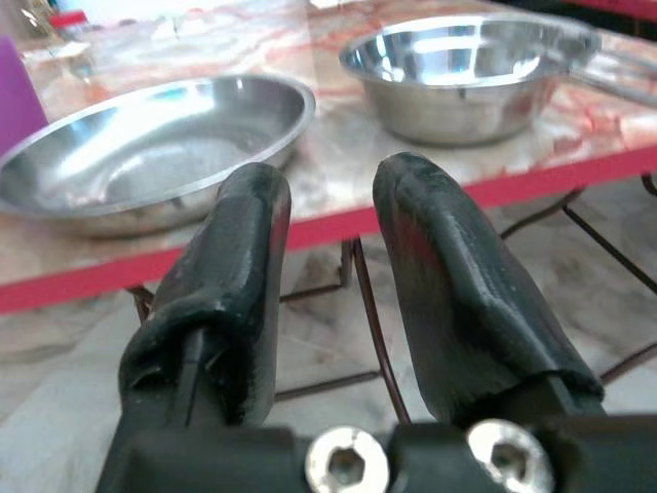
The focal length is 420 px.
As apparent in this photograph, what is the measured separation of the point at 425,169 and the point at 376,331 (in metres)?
0.722

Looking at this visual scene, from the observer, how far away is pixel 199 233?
7.3 cm

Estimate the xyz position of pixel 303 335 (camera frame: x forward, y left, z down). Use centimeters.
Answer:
(116.3, 7.0, 26.3)

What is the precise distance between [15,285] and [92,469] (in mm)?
908

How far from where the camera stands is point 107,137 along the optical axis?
0.935 feet

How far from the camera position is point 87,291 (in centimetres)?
20.0

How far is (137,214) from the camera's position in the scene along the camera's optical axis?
0.185 m

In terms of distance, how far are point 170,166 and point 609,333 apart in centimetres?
112.2

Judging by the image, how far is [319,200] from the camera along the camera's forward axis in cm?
20.9

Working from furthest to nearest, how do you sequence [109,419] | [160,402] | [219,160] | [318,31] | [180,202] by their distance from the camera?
[109,419], [318,31], [219,160], [180,202], [160,402]

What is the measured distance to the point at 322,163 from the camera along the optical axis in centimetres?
24.2

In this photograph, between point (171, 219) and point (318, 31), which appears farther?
point (318, 31)

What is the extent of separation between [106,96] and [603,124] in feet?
1.582

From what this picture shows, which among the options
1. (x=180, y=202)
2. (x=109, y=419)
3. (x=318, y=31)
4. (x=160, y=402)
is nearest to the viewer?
(x=160, y=402)

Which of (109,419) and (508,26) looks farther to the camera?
(109,419)

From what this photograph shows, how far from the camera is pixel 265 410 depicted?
0.082m

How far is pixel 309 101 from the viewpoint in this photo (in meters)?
0.254

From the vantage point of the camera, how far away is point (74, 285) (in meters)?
0.197

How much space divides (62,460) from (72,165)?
3.091ft

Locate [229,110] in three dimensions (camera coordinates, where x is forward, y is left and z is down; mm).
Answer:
(295, 71, -95)

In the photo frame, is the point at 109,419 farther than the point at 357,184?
Yes

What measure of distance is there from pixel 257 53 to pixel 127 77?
0.171 meters

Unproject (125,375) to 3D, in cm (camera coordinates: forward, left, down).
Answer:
(6.7, 3.3, 2.2)
